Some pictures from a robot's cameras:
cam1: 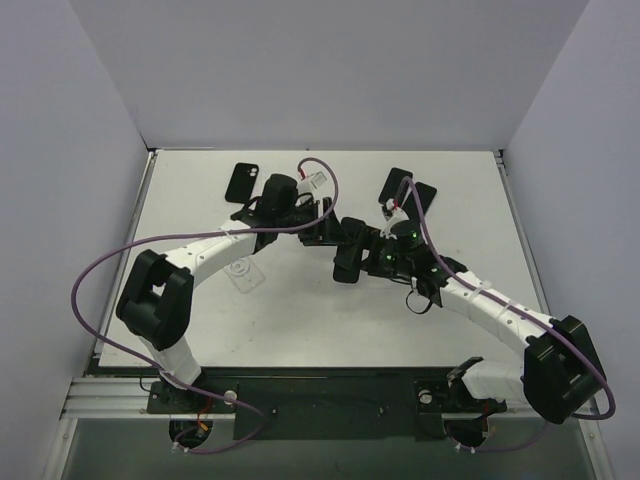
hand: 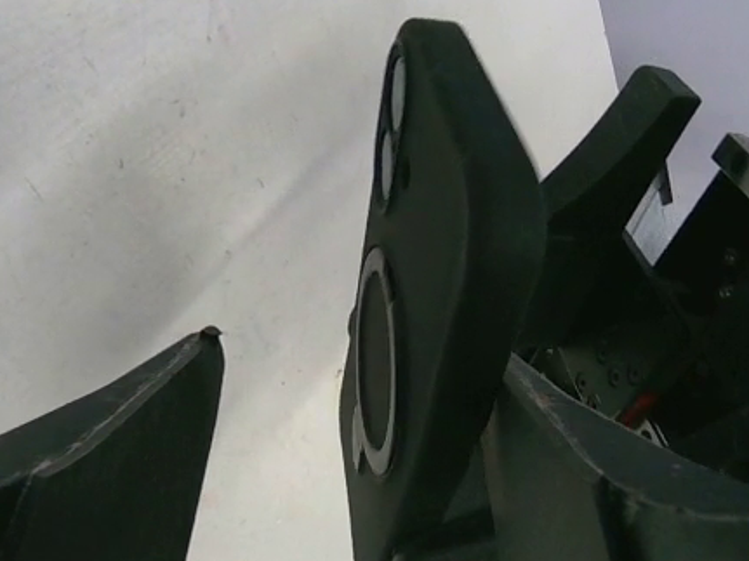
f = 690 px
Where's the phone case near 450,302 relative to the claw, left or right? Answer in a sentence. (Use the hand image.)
It's right for the phone case near 450,302.
